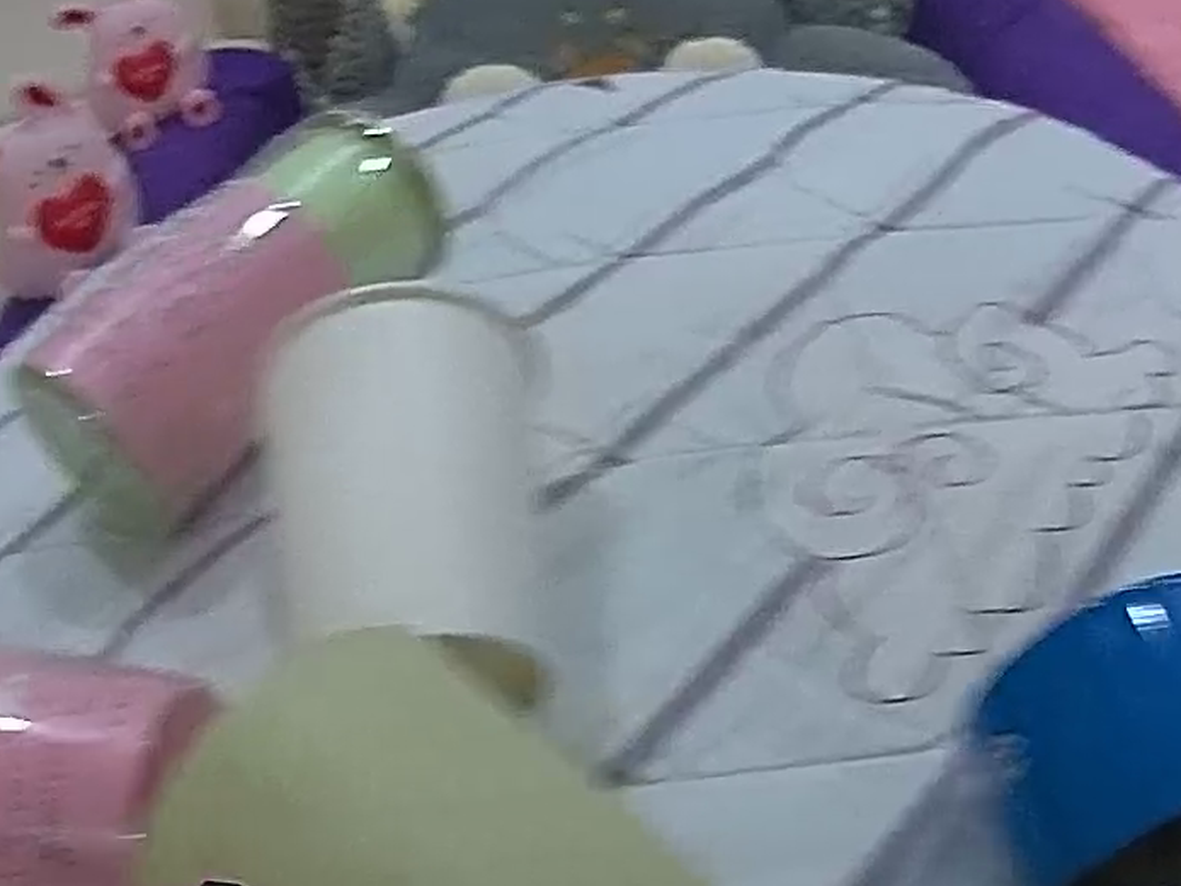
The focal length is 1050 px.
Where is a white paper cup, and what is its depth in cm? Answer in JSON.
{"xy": [395, 434], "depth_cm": 21.1}
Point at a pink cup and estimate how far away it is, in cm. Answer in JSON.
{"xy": [9, 772], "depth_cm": 16.4}
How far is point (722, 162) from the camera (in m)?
0.38
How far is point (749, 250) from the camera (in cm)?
34.0
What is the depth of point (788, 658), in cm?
24.3
